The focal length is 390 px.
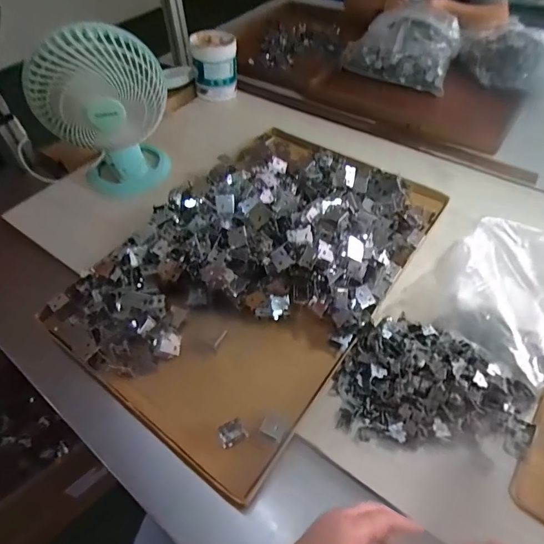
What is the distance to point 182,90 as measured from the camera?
3.775ft

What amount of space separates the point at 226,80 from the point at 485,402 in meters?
1.034

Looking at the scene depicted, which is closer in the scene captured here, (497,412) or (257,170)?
(497,412)

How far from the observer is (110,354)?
22.59 inches

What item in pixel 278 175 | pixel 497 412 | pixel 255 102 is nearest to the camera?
pixel 497 412

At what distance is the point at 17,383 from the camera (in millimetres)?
1134

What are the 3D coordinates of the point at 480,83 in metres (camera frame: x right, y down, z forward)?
(0.570, -0.514, 1.052)

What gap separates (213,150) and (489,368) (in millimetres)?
914

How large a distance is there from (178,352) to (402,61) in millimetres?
986

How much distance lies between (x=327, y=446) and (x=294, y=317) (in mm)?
186

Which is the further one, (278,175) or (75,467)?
(75,467)

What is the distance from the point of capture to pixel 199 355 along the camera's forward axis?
56.7cm

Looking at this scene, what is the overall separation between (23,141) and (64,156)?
0.487 ft

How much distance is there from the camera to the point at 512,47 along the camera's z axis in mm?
1018

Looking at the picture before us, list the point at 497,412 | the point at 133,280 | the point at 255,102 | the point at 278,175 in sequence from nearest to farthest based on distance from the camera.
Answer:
the point at 497,412
the point at 133,280
the point at 278,175
the point at 255,102

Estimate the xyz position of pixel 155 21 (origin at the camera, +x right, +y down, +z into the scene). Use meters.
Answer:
(-0.369, -0.789, 1.218)

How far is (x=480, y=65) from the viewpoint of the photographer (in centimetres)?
104.5

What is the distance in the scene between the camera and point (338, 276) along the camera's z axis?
1.900 ft

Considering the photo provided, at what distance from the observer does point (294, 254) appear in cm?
56.5

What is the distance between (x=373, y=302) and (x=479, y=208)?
40.0cm

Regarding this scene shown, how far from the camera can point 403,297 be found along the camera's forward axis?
24.32 inches

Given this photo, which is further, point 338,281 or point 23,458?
point 23,458

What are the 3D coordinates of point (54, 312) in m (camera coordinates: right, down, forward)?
(-0.352, 0.065, 0.624)
